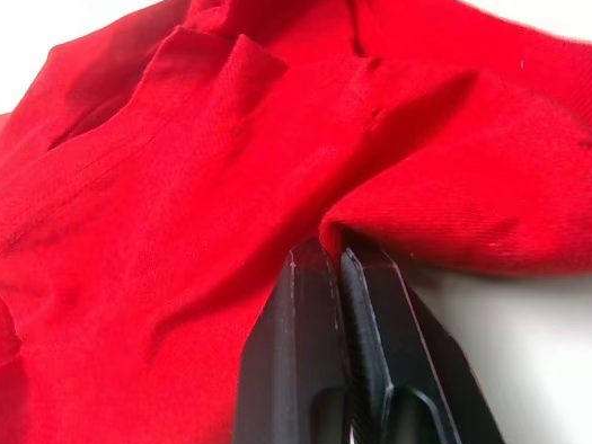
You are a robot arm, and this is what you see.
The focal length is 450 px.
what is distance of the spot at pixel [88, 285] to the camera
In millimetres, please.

118 millimetres

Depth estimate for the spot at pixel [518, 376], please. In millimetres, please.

82 millimetres

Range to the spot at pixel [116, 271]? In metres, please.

0.116 metres

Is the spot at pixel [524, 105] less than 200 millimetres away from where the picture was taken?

yes

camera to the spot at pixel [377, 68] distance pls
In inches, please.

4.6 inches

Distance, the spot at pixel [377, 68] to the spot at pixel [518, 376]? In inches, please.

3.1 inches

